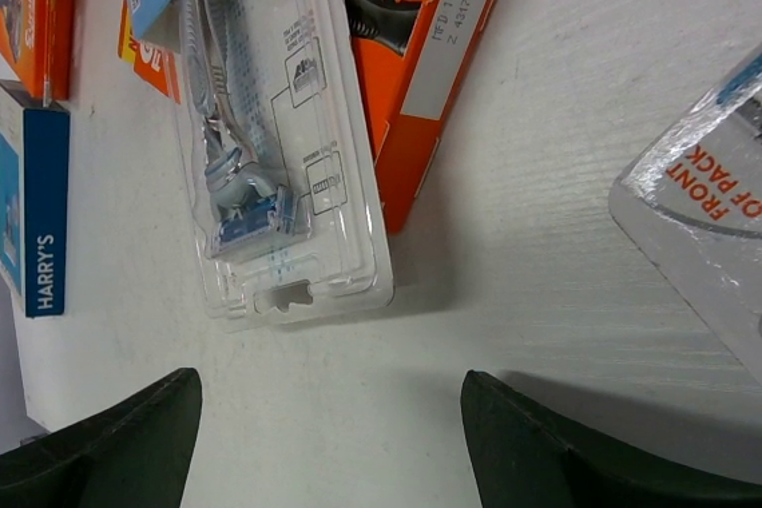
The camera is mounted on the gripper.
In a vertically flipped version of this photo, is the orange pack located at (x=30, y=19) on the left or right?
Left
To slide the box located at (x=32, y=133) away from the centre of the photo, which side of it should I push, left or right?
Right
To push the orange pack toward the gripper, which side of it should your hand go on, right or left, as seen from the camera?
Left
